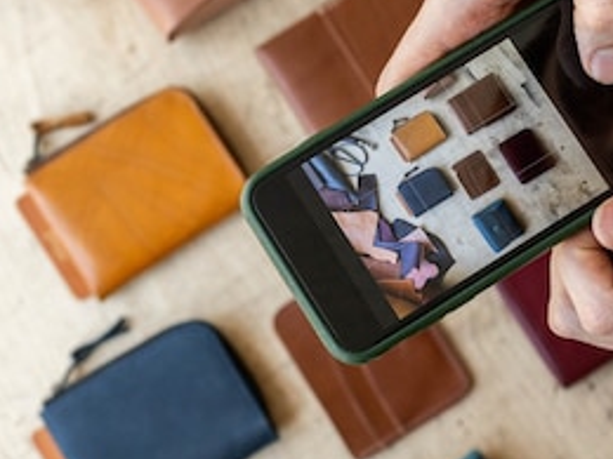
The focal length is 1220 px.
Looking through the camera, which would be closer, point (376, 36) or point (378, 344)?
point (378, 344)

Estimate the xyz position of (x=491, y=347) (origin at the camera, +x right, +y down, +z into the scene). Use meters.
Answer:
(0.13, 0.08, 0.83)

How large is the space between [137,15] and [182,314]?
0.22m

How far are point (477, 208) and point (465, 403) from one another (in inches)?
9.3

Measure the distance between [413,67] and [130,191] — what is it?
0.85 feet

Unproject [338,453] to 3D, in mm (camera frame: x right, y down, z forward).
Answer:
(22, 149, 830)

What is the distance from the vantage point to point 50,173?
0.84 m

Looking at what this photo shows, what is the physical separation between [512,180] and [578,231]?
0.14ft

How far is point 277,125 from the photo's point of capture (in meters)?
0.86

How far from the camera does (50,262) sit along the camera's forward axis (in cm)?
86

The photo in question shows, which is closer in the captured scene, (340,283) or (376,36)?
(340,283)

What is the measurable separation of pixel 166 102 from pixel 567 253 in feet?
1.14

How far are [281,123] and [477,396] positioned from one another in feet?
0.76

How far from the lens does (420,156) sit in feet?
2.06

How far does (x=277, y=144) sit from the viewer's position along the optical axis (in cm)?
85

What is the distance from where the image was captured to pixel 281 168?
61 cm

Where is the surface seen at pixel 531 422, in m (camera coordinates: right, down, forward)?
(0.15, 0.13, 0.82)

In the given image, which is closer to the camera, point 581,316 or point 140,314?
point 581,316

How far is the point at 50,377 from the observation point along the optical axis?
0.86 meters

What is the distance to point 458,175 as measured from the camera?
2.07 feet

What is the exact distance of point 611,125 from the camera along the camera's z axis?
0.62 metres
